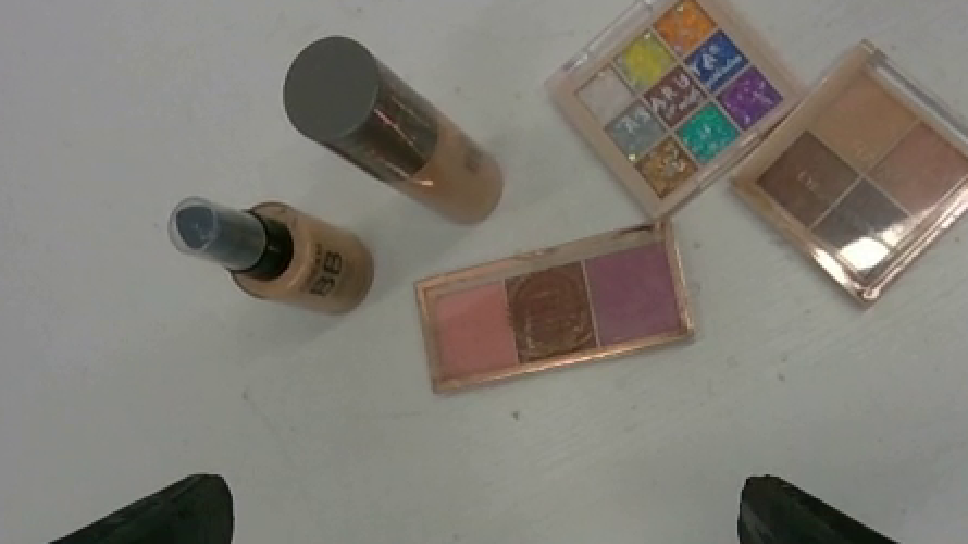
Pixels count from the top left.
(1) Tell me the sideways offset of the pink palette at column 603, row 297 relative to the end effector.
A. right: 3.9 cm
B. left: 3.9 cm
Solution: A.
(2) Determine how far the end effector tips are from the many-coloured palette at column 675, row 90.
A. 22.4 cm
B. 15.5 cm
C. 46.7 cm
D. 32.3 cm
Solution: A.
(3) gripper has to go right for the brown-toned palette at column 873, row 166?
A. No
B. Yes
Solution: B.
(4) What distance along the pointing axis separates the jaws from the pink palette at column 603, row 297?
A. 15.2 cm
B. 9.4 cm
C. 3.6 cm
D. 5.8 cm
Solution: A.
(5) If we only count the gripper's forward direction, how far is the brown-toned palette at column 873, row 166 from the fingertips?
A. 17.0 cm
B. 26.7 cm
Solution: A.
